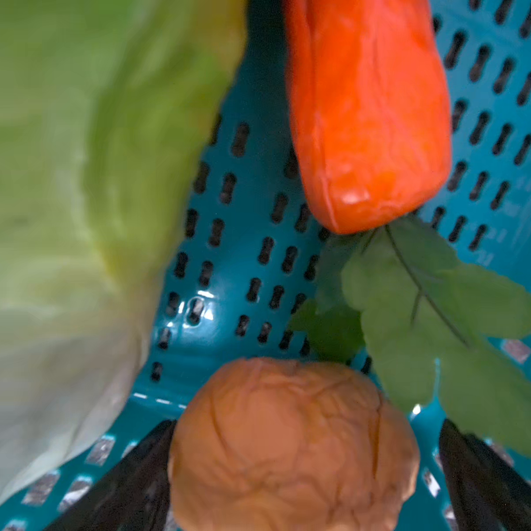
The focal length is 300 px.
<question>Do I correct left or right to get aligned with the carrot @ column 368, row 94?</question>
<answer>Right!</answer>
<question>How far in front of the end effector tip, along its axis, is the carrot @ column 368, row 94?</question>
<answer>1.5 centimeters forward.</answer>
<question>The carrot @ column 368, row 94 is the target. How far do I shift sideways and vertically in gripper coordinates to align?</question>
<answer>1.5 centimeters right, then 8.9 centimeters up.</answer>
